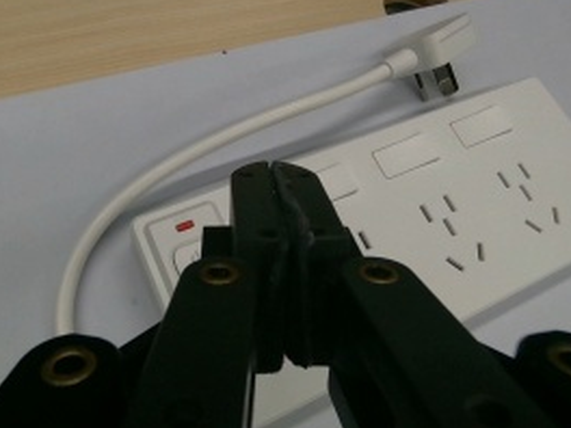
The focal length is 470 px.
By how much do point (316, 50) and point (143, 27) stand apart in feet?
0.331

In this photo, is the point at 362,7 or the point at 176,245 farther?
the point at 362,7

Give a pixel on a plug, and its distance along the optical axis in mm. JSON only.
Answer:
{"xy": [442, 50], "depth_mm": 230}

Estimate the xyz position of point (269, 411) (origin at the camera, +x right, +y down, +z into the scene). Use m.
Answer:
(-0.006, 0.068, 0.163)

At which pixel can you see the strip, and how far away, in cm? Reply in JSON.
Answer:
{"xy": [481, 186], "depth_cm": 21.6}

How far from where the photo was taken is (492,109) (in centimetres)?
23.3

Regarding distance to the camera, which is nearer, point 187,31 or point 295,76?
point 295,76

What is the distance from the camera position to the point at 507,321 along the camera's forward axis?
0.221m

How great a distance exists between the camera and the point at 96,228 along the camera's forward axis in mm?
184

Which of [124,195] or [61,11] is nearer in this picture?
[124,195]

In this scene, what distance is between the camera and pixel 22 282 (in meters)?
0.178

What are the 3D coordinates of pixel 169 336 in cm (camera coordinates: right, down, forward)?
(-1.5, 1.6, 6.2)

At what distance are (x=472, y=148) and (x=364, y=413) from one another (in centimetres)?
17.6

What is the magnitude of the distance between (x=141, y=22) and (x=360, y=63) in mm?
127

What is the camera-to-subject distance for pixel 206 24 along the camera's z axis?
0.894 feet

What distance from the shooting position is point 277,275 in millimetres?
85

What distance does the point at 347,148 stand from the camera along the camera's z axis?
20.8 centimetres

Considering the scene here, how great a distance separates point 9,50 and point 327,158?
181mm

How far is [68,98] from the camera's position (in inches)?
8.35
